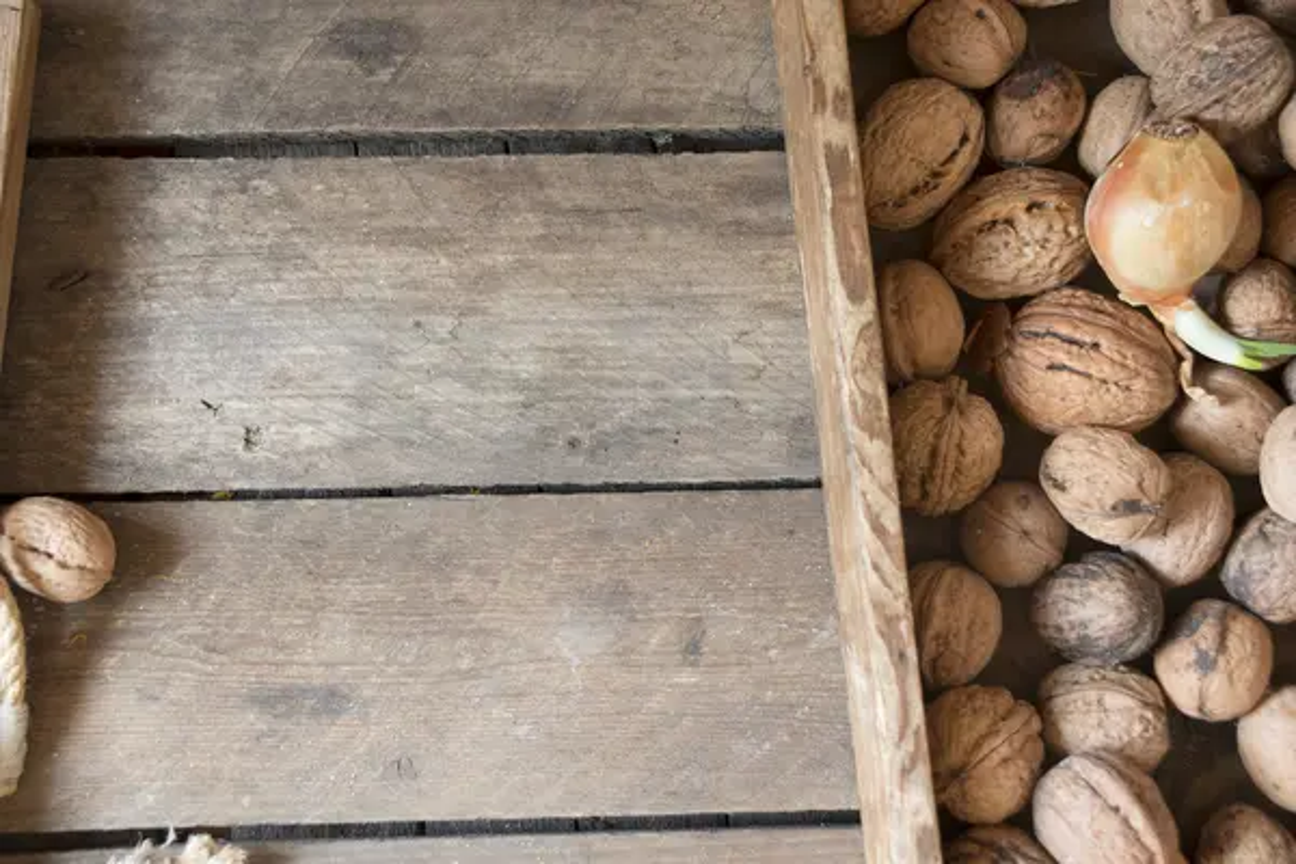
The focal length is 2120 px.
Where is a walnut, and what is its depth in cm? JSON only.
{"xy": [1085, 363], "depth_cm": 62.7}
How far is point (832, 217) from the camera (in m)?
0.602
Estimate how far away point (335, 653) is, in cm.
62.1
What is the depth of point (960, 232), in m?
0.644
